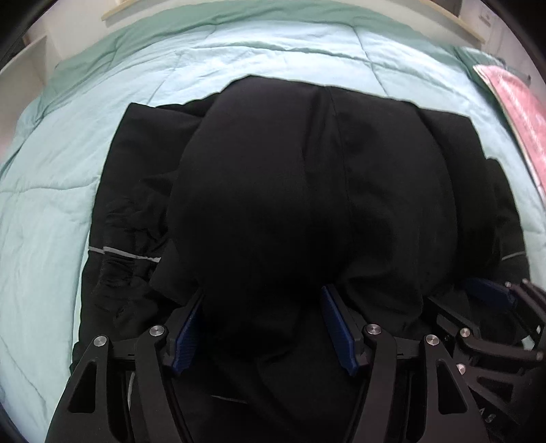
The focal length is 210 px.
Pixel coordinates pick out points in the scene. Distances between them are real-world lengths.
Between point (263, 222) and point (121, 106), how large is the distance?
34.0cm

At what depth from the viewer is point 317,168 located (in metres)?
0.09

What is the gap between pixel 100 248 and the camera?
0.393ft

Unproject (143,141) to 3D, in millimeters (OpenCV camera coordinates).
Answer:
(-111, -80, 151)

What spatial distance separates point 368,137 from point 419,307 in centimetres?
9.2

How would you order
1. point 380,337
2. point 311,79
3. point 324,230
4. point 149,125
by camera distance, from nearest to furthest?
point 380,337 → point 324,230 → point 149,125 → point 311,79

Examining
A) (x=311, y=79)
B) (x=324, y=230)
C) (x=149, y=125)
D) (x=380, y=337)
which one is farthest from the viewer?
(x=311, y=79)

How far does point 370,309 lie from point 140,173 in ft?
0.60

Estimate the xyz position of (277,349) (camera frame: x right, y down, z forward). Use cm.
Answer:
(0.4, 5.5, 8.8)

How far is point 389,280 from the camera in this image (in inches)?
3.27

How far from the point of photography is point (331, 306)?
0.286 feet

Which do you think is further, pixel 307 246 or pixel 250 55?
pixel 250 55

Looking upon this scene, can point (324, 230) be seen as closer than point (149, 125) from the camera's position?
Yes

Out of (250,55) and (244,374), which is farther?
(250,55)

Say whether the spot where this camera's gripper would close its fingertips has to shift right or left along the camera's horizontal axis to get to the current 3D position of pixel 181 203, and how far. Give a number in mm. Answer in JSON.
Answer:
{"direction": "left", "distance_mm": 35}

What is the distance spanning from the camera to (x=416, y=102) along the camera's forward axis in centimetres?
23.0

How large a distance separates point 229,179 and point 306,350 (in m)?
0.08

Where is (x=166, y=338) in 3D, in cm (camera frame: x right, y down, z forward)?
(-4.0, 4.2, 6.7)

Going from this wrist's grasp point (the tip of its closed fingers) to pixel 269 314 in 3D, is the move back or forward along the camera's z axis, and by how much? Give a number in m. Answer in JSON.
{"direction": "back", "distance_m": 0.044}

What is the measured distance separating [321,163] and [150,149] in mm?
147

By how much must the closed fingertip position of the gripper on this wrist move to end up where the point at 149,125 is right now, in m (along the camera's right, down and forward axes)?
(-0.110, -0.133, 0.023)

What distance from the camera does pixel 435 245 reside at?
91mm

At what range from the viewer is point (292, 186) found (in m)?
0.08

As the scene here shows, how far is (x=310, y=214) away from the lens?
3.23 inches

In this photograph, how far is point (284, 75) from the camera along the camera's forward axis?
0.25 metres

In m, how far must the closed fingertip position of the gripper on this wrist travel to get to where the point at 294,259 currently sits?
0.05

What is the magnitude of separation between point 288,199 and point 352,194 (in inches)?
1.25
